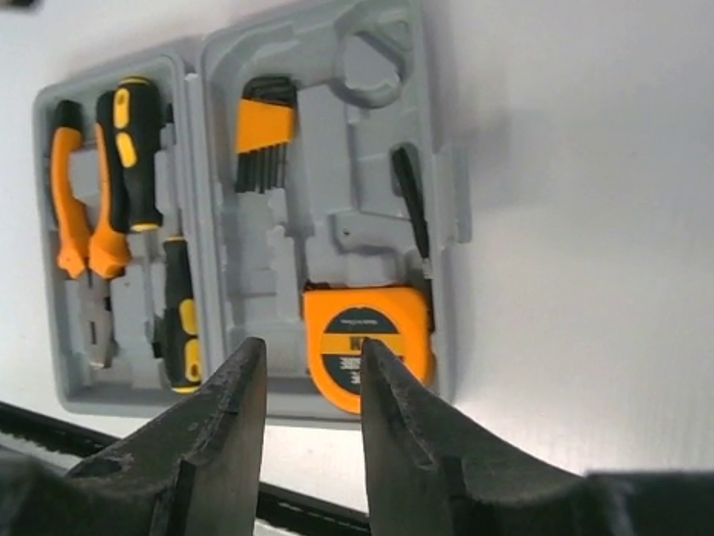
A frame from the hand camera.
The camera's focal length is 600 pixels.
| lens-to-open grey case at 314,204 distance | 28.9 cm |
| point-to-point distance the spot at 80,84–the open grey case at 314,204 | 16.9 cm |
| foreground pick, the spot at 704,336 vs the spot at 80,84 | the spot at 704,336 |
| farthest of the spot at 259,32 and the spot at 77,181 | the spot at 77,181 |
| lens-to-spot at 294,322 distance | 29.7 cm |
